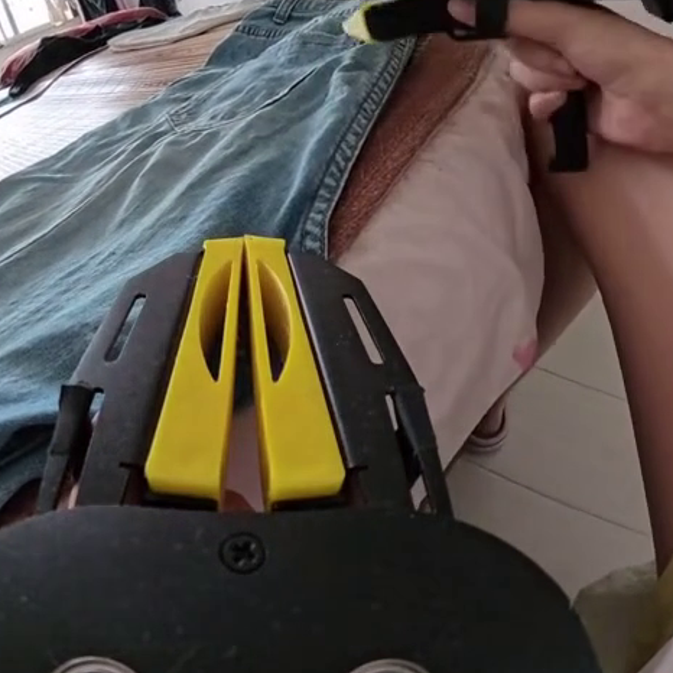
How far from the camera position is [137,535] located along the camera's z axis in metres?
0.05

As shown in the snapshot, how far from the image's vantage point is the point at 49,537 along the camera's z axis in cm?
4.8

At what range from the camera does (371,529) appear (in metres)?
0.06

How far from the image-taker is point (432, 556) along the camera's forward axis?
0.196ft

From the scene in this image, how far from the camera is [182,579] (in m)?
0.05

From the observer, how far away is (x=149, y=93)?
72.9 cm

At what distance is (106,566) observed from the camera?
49 millimetres

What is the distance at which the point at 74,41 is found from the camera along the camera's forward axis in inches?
53.74
